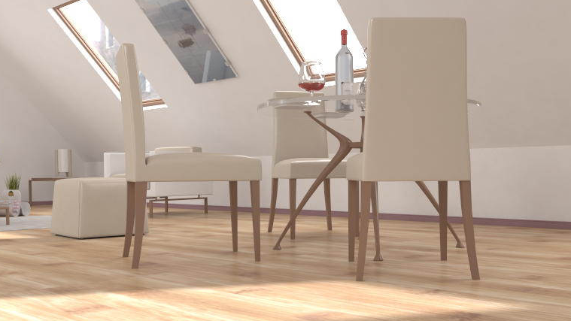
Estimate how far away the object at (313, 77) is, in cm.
325.0
